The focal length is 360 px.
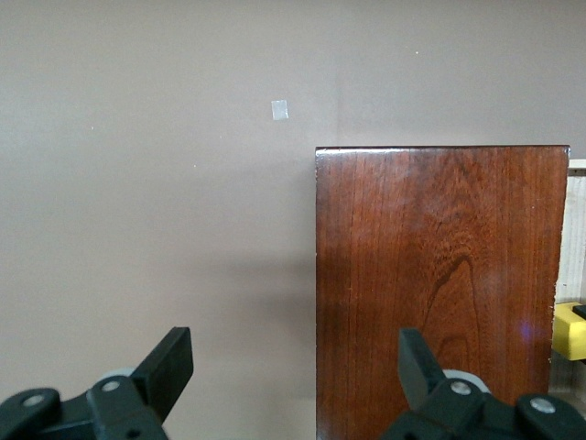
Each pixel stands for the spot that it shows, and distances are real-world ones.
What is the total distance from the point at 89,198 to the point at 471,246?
59.3 cm

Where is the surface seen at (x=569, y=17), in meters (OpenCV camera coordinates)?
(0.408, -0.307, 0.527)

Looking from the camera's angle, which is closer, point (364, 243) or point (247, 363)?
point (364, 243)

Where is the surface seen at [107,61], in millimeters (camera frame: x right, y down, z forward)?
(-307, -265, 574)

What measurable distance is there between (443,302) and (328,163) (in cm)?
19.3

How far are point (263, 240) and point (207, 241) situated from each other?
0.10 metres

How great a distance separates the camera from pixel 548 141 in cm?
55.1

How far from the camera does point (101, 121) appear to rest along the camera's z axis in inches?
23.15

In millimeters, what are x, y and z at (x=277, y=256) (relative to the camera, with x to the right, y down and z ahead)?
(-30, 54, 602)

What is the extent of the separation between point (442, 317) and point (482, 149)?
0.593 ft

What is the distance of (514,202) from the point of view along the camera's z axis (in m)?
0.36

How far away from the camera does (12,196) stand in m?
0.61

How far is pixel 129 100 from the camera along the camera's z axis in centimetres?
58.1

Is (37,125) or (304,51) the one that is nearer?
(304,51)

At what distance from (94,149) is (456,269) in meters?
0.58

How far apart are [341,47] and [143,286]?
1.703 ft

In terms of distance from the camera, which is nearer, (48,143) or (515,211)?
(515,211)

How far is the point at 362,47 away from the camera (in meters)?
0.55

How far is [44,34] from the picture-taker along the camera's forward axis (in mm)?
574

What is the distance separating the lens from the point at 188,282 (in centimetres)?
61.7

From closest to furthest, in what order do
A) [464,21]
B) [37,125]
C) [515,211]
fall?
[515,211] → [464,21] → [37,125]

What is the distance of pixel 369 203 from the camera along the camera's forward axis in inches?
14.60

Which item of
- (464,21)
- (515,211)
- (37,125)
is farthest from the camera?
(37,125)
